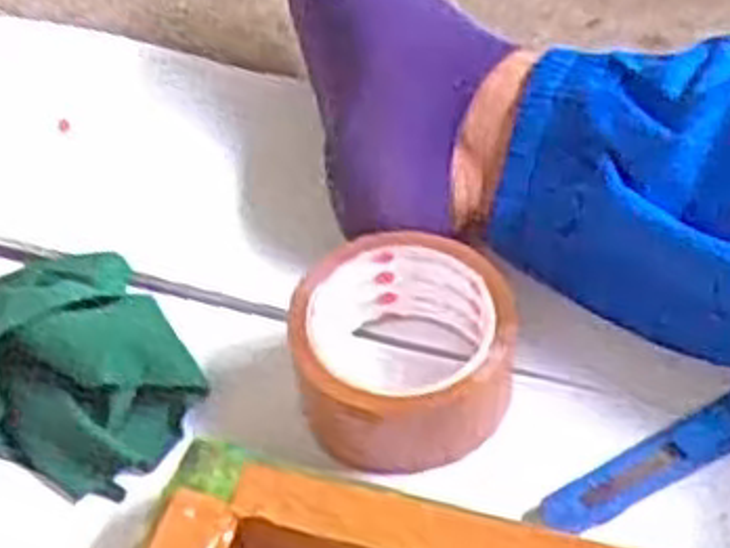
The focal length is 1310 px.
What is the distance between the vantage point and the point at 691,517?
54.4 centimetres

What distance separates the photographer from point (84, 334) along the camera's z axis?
57.1 centimetres

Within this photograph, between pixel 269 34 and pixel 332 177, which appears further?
pixel 269 34

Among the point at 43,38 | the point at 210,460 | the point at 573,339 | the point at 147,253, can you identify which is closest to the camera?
the point at 210,460

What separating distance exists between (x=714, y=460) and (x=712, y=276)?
0.08 m

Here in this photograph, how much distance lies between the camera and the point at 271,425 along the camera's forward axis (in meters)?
0.59

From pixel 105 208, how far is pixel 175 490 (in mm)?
201

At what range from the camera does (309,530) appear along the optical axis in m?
0.51

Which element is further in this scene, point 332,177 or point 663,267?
point 332,177

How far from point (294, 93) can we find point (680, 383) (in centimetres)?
25.6

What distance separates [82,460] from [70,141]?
21.6 centimetres

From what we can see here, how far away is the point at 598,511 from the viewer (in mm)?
544

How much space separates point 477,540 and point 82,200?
0.978 feet

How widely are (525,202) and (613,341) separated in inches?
2.93

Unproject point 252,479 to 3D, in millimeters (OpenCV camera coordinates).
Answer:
(-45, 82, 521)

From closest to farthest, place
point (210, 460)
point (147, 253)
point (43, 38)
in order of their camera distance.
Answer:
point (210, 460) < point (147, 253) < point (43, 38)

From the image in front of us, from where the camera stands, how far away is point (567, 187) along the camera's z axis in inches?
22.91

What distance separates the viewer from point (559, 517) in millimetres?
546

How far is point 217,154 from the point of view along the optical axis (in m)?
0.68

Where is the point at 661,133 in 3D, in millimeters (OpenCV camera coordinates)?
(126, -60, 558)

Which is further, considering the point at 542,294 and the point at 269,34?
the point at 269,34

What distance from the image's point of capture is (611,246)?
1.882 ft

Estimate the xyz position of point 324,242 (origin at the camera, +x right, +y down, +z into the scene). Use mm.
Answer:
(-20, -15, 631)
